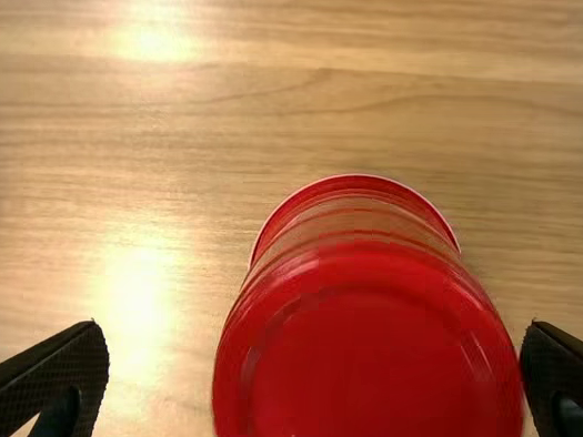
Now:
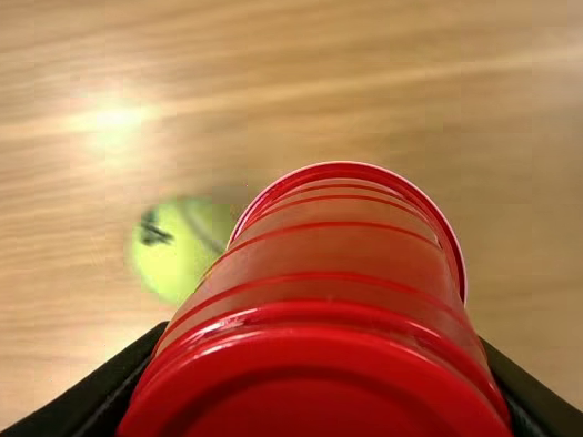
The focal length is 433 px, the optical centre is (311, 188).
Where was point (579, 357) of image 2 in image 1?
out of view
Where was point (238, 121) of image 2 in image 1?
[432, 100]
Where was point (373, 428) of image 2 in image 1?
moved
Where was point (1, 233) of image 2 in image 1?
[53, 193]
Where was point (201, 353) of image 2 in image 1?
moved
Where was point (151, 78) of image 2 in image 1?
[306, 0]
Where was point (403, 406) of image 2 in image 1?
on the gripper
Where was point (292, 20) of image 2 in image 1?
out of view
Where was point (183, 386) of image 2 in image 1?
on the gripper
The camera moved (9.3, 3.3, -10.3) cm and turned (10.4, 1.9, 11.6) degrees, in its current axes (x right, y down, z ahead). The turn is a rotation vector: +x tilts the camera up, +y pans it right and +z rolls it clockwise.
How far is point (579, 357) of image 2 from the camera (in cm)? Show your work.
Match in image 1: out of view, so can't triangulate
Depth by eye ≈ 26.3 cm
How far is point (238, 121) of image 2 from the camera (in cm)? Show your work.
Match in image 1: (432, 100)
Lens distortion: small
With the camera's turn undone = (432, 100) rotated by (-10.4, -1.9, -11.6) degrees = (402, 159)
Disparity in x = 402 − 238 = 164 px
Pixels from centre = 402 − 311 = 91 px
Depth = (focal length × move right − pixels from centre × move ahead) ÷ disparity = (433 × 9.3 − 91 × (-10.3)) ÷ 164 = (4026.9 − (-937.3)) ÷ 164 = 4964.2 ÷ 164 = 30.3 cm
